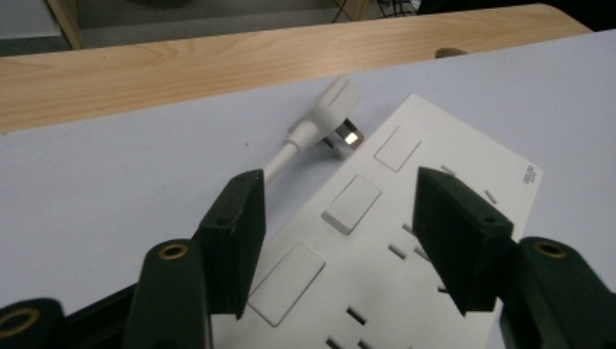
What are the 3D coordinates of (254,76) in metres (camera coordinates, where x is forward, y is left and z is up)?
(0.249, 0.041, 0.077)

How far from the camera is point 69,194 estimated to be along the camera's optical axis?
0.481ft

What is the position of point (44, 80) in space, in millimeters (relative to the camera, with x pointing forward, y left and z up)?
(212, 179, 63)

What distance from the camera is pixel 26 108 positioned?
19.7cm

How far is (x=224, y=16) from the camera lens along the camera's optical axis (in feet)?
4.621

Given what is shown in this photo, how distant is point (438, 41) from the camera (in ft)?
1.069

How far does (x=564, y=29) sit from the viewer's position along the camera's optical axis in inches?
15.25

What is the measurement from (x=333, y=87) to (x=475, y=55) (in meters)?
0.187

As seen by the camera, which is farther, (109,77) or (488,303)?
(109,77)

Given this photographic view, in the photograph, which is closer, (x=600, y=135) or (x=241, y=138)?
(x=241, y=138)

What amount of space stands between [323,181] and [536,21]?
0.403 m

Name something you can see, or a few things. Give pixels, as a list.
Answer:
- short white cord [323, 121]

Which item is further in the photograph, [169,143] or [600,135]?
[600,135]

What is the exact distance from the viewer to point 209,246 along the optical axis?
0.069 meters

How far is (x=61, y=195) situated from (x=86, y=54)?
14.1cm

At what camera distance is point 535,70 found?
10.98 inches

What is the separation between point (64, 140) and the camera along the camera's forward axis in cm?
16.3

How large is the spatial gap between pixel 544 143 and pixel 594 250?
0.081 m
